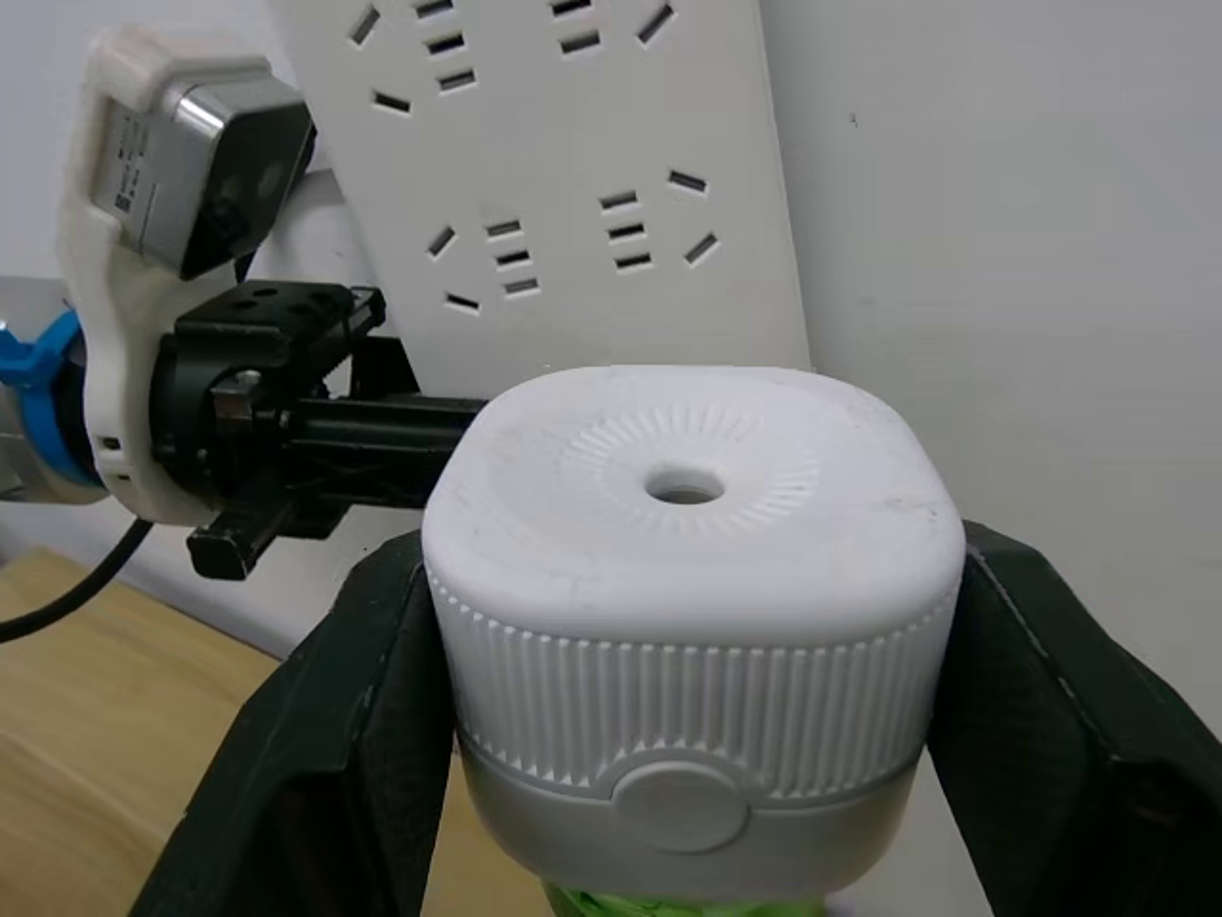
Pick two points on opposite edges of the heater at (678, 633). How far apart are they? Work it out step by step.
True size ≈ 5.0 cm
Edge pixels: (440, 629), (947, 639)
Size in pixels = √((947 - 440)² + (639 - 629)²) = 507 px
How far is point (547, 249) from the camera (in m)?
0.167
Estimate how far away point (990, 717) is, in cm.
7.2
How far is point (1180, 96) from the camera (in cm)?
13.5
